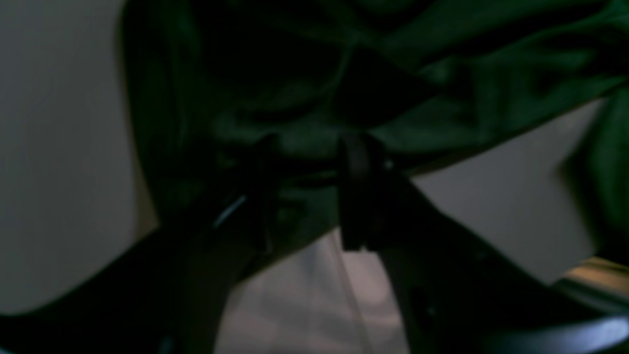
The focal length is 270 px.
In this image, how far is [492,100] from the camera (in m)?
0.176

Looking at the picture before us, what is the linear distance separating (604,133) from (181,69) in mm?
299

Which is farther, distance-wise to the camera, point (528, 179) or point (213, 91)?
point (528, 179)

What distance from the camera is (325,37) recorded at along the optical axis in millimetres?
145

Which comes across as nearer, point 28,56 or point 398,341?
point 28,56

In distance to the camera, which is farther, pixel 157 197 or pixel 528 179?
pixel 528 179

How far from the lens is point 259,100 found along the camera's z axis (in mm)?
140

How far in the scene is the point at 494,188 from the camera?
0.601 feet

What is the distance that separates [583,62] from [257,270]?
0.267 meters

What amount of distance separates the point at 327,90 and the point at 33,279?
6.56 inches

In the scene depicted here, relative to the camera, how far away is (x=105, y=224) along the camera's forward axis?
0.423ft

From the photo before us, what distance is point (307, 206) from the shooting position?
5.82 inches

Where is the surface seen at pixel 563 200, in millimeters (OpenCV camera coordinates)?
(188, 18, 200)

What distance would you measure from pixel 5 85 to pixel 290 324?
0.176m

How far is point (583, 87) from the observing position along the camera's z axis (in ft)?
0.638

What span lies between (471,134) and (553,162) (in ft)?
0.254

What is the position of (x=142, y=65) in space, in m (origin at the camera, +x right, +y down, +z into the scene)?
(-0.080, -0.052, 0.126)

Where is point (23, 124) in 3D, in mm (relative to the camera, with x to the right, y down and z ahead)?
(-128, -23, 119)

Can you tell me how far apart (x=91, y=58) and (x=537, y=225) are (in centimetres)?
28.9

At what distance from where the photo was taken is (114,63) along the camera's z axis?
12.5cm

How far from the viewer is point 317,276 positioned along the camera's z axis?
15.6 cm
